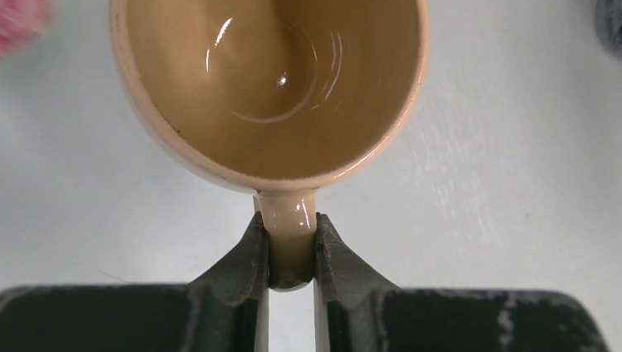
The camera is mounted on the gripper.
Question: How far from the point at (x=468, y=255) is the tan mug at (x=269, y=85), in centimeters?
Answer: 18.9

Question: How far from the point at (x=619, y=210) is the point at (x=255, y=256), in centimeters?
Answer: 29.0

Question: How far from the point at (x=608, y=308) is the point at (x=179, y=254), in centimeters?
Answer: 32.6

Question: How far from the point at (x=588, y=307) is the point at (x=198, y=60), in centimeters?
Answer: 32.9

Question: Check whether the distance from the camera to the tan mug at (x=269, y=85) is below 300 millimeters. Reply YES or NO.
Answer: YES

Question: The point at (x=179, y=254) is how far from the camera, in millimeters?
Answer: 240

